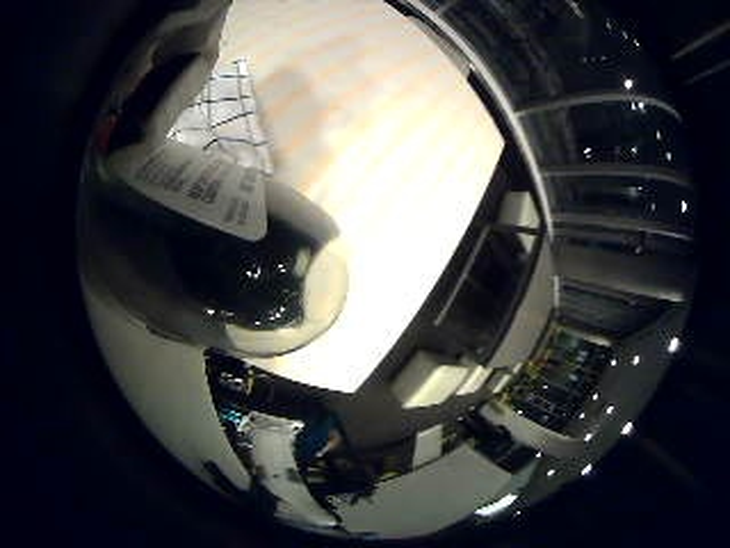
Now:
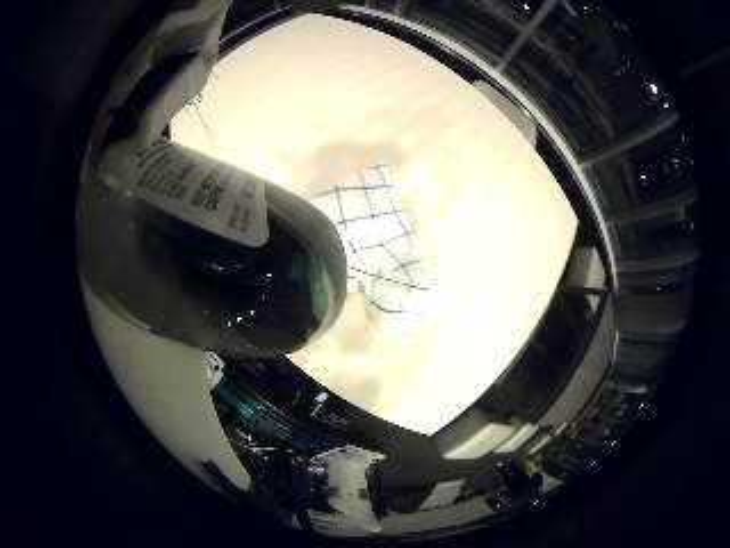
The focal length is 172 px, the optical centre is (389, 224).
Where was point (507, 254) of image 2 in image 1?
[401, 156]
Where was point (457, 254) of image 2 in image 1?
[324, 150]
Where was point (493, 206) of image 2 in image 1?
[382, 101]
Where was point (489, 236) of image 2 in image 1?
[373, 132]
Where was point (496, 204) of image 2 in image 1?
[385, 99]
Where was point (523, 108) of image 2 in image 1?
[460, 52]
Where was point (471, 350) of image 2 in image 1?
[362, 279]
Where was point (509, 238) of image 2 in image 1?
[404, 138]
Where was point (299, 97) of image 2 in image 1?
out of view
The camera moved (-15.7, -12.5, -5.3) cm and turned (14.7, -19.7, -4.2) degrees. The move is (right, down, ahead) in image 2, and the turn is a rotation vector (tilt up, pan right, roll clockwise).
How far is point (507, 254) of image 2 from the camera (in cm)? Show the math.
In image 1: (401, 156)
Lens distortion: too large to triangulate
Depth ~ 39.7 cm
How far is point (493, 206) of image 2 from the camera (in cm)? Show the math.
In image 1: (382, 101)
Lens distortion: too large to triangulate
Depth ~ 41.6 cm
